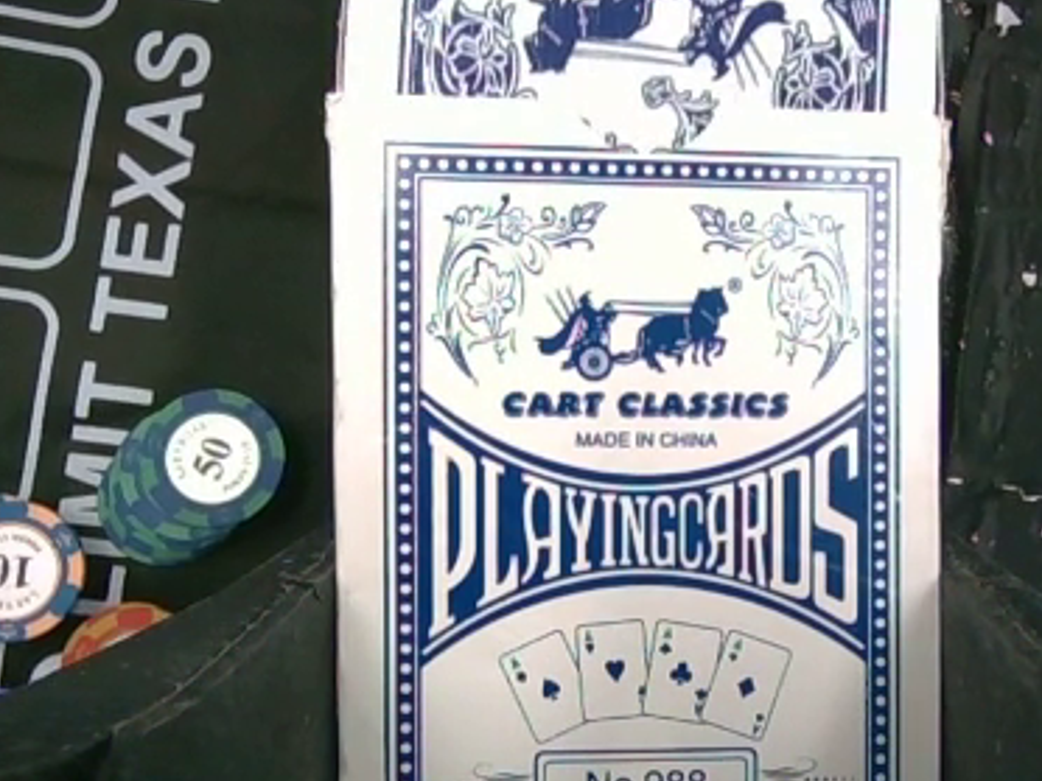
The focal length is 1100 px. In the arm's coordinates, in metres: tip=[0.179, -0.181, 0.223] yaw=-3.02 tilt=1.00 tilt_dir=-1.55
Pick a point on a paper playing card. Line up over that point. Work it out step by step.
Paper playing card: pixel (612, 648)
Spot straight below the gripper: (643, 537)
Error right in the picture ≈ -0.008 m
Error up in the picture ≈ -0.011 m
Picture right, in the arm's axes = (cos(yaw), sin(yaw)) = (cos(-3.02), sin(-3.02)) = (-0.993, -0.121)
Picture up, in the arm's axes = (-sin(yaw), cos(yaw)) = (0.121, -0.993)
Move = error right · picture right + error up · picture up = -0.008 · (-0.993, -0.121) + (-0.011) · (0.121, -0.993) = (0.007, 0.012) m
Goal = tip + move = (0.179, -0.181) + (0.007, 0.012) = (0.186, -0.169) m
Length of the move = √(0.007² + 0.012²) = 0.014 m
Already lined up (within 0.02 m)? 0.014 < 0.02, so yes
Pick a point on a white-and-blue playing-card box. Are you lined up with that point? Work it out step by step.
White-and-blue playing-card box: pixel (637, 382)
Spot straight below the gripper: (643, 537)
Error right in the picture ≈ -0.006 m
Error up in the picture ≈ 0.016 m
Picture right, in the arm's axes = (cos(yaw), sin(yaw)) = (cos(-3.02), sin(-3.02)) = (-0.993, -0.121)
Picture up, in the arm's axes = (-sin(yaw), cos(yaw)) = (0.121, -0.993)
Move = error right · picture right + error up · picture up = -0.006 · (-0.993, -0.121) + 0.016 · (0.121, -0.993) = (0.008, -0.015) m
Goal = tip + move = (0.179, -0.181) + (0.008, -0.015) = (0.187, -0.196) m
Length of the move = √(0.008² + (-0.015)²) = 0.017 m
Lined up (within 0.02 m)? 0.017 < 0.02, so yes
